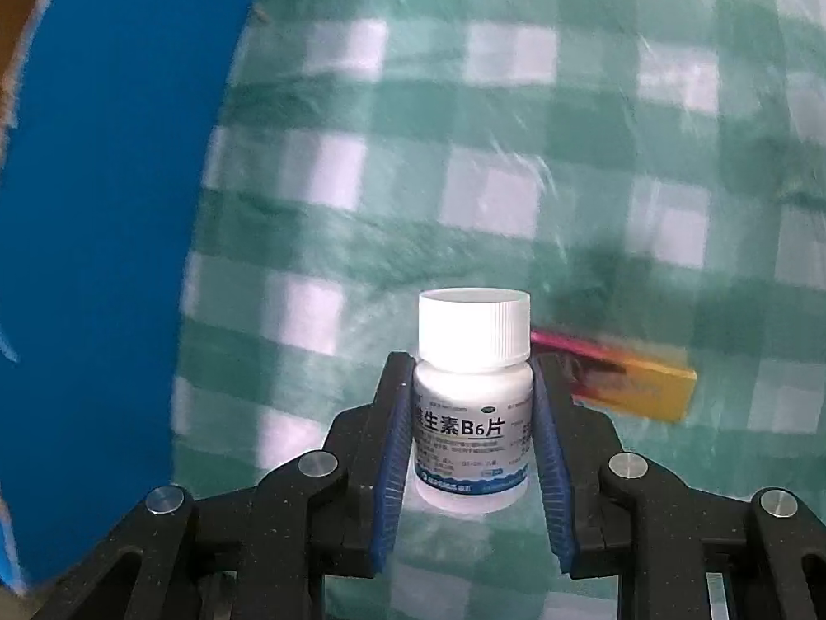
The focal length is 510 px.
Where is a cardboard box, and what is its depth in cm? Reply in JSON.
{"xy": [72, 22], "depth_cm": 11.0}
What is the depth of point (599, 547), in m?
0.061
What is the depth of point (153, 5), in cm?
14.5
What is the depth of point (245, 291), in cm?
20.2
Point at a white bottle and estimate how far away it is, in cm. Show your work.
Location: (471, 376)
Edge pixels: (415, 400), (531, 402)
Size in the image = √((531 - 415)² + (402 - 400)²) = 116 px
Real size ≈ 2.4 cm
Depth = focal length · real size / size in the image = 510 · 2.4 / 116 = 10.6 cm
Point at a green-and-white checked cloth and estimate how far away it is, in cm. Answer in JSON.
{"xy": [699, 108], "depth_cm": 18.0}
